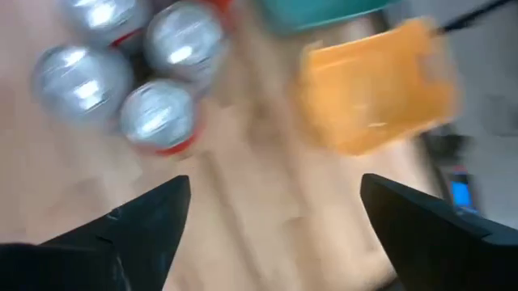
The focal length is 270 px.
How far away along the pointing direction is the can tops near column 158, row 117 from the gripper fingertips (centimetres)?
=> roughly 10.2 cm
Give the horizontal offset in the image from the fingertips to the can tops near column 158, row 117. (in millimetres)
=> left by 87 mm
